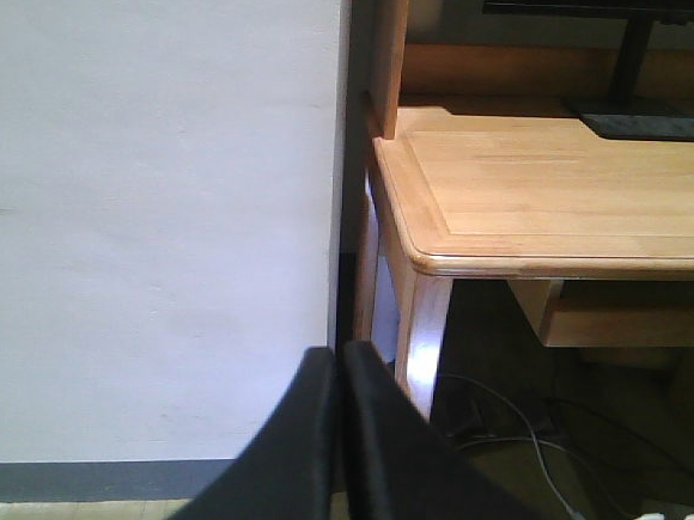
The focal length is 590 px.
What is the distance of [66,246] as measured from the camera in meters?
0.833

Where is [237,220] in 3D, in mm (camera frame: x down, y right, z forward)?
(-56, -154, 831)

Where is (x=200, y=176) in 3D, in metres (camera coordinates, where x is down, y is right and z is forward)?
(-0.113, -0.197, 0.791)

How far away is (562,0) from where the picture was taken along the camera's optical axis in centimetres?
77.4

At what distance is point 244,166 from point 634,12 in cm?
56.1

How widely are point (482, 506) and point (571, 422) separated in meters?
1.435

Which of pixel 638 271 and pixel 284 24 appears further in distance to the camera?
pixel 284 24

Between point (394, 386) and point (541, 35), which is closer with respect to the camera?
point (394, 386)

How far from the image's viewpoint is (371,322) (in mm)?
1148

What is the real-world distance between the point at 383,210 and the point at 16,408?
0.713m

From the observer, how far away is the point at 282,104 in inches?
29.40

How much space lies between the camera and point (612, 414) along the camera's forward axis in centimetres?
140.2

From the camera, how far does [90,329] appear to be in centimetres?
91.0

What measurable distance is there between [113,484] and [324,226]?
0.642 meters

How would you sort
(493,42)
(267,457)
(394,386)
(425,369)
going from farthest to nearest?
(493,42)
(425,369)
(394,386)
(267,457)

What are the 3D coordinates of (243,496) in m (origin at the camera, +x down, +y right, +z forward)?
(0.027, -0.012, 0.069)

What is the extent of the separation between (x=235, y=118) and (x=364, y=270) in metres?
0.395

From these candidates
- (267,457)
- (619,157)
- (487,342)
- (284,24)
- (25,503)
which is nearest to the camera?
(267,457)

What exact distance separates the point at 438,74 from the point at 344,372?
92.6 cm

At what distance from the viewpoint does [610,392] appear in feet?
4.788

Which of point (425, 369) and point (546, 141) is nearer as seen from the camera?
point (425, 369)

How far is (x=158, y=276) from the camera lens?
0.870 metres

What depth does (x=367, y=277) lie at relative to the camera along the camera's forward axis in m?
1.056
